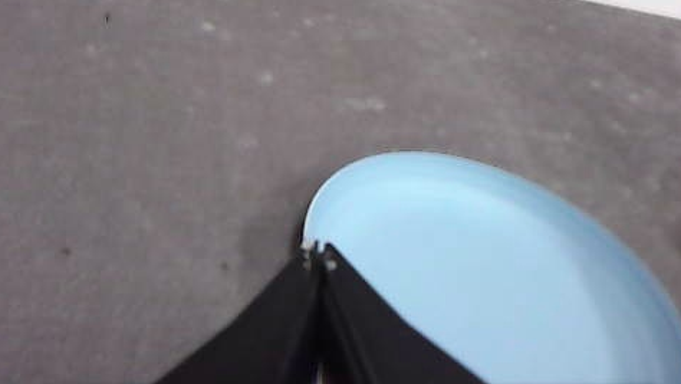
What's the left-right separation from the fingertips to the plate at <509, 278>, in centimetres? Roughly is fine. right 11 centimetres
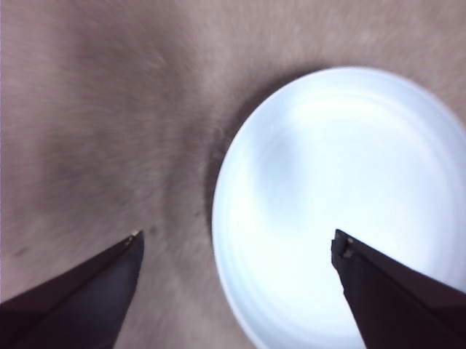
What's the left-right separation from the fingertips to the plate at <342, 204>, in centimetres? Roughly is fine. right 7 centimetres
